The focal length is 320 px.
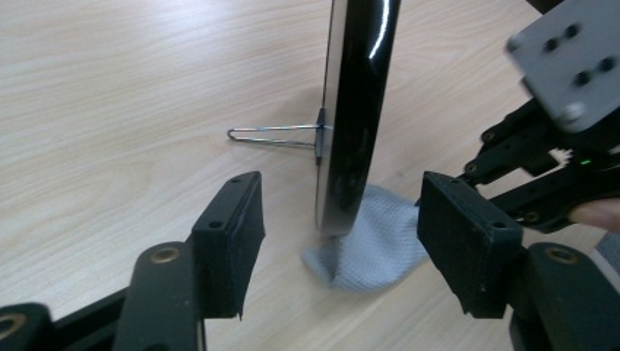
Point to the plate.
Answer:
(358, 110)

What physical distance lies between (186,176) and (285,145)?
3.18 inches

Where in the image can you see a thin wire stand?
[271, 135]

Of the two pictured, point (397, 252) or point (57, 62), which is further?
point (57, 62)

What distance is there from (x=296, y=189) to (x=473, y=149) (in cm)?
18.4

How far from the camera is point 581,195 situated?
0.151 meters

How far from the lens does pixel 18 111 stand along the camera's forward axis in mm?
224

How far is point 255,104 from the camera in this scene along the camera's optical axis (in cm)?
27.4

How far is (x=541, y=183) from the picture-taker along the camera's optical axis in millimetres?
164

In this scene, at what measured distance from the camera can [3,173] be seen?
204mm

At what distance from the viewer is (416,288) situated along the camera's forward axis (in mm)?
231

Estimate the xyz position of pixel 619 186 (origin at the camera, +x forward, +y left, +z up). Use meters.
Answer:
(0.142, -0.140, -0.005)

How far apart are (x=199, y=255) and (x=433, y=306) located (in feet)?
0.680

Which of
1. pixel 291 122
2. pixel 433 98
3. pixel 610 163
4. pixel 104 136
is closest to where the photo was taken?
pixel 610 163

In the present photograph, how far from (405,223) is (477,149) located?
150 millimetres

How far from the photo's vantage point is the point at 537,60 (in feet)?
0.434

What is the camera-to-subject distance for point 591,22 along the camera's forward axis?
12.0 centimetres

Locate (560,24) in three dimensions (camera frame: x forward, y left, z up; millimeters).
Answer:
(127, -101, 61)

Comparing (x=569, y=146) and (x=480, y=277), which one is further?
(x=569, y=146)
